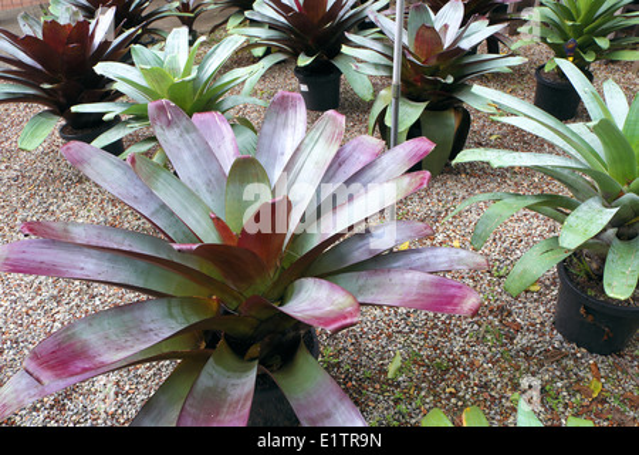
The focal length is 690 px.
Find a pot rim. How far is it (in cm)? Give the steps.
Position in the image: (557, 83)
Endpoints: (536, 77), (592, 80)
Apparent span = sqrt((592 - 536)^2 + (80 - 77)^2) = 56 px
Actual span: about 27.5 cm
Distance = focal length * actual span / apparent span = 690 * 27.5 / 56 = 338.8 cm
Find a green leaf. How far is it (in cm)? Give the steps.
Position in the image: (176, 198)
Endpoints: (131, 155), (220, 242)
Apparent span = sqrt((220 - 131)^2 + (242 - 155)^2) = 124 px
Actual span: about 28.3 cm
Distance = focal length * actual span / apparent span = 690 * 28.3 / 124 = 157.5 cm
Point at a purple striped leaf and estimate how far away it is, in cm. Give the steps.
Position in the image: (117, 242)
Endpoints: (24, 223), (219, 273)
Apparent span = sqrt((219 - 24)^2 + (273 - 223)^2) = 201 px
Actual span: about 45.0 cm
Distance = focal length * actual span / apparent span = 690 * 45.0 / 201 = 154.5 cm
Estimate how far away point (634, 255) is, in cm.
176.1
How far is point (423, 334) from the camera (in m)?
2.142
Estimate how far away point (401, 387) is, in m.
1.970
